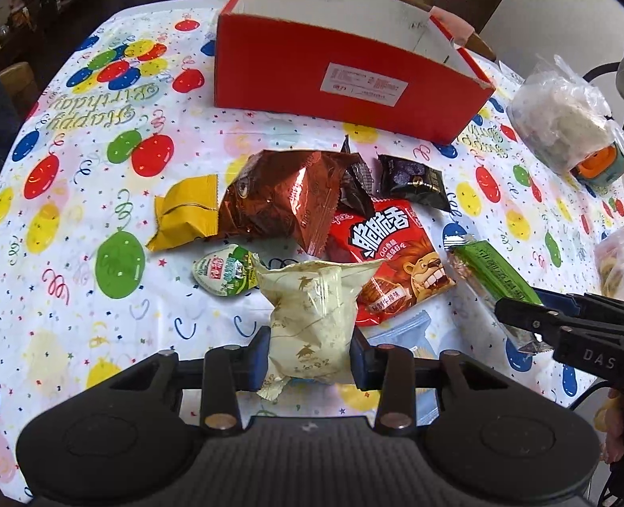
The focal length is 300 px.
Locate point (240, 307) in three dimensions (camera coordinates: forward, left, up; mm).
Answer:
(199, 49, -37)

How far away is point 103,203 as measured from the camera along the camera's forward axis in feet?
0.66

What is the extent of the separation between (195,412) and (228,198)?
14.4 centimetres

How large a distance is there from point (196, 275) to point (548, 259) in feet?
1.35

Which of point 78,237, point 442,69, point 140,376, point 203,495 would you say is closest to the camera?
point 203,495

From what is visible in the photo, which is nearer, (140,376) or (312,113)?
(140,376)

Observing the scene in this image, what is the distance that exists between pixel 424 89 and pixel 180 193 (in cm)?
24.5

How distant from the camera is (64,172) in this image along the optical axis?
203mm

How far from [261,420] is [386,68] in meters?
0.28

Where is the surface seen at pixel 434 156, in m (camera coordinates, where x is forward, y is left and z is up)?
(0.316, -0.143, 0.114)

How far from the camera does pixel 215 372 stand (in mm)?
83

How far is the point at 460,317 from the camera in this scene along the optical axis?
0.784ft

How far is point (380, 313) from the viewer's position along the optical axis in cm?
19.3

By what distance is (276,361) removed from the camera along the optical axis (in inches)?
5.21

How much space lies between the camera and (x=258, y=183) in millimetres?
185

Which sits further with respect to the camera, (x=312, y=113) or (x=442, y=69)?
(x=312, y=113)

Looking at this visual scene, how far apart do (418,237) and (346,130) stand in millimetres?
144

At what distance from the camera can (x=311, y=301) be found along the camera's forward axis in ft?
0.43

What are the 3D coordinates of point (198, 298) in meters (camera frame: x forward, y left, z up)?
(0.195, 0.078, -0.031)

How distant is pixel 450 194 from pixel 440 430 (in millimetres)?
293

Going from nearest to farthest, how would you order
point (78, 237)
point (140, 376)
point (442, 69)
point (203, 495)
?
point (203, 495) → point (140, 376) → point (78, 237) → point (442, 69)

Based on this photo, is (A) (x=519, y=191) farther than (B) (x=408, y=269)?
Yes

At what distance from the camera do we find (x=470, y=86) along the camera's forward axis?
0.786 feet
